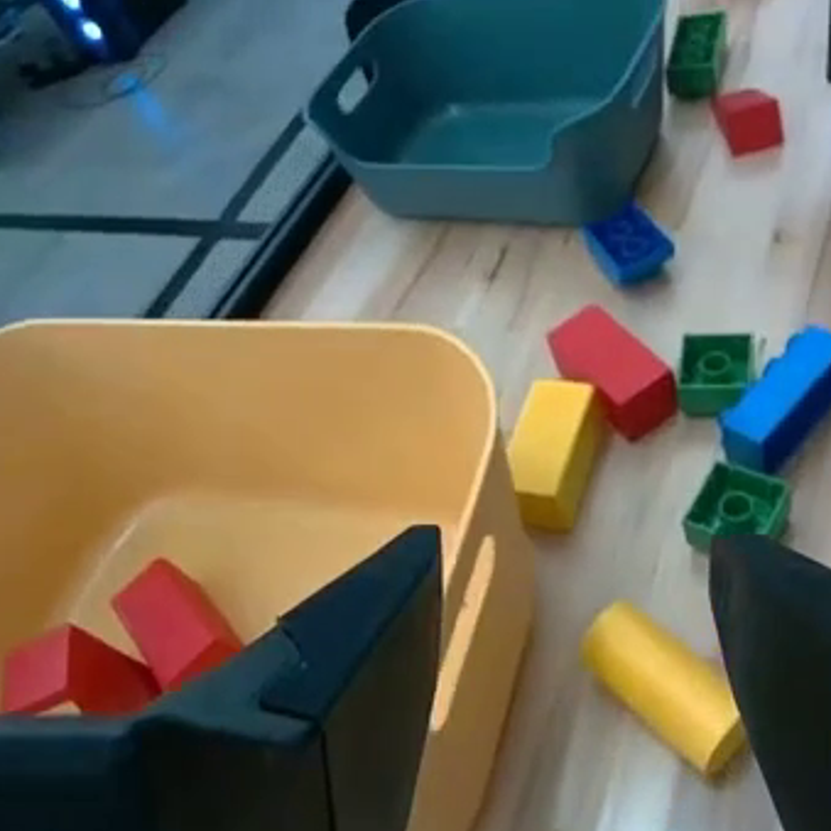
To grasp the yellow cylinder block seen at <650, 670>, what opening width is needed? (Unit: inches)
1.1

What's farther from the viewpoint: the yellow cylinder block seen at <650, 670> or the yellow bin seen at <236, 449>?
yellow bin

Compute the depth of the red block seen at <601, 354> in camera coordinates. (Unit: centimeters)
37.3

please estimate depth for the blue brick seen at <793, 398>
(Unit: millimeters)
325

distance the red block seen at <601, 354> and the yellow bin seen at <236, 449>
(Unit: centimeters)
17.9

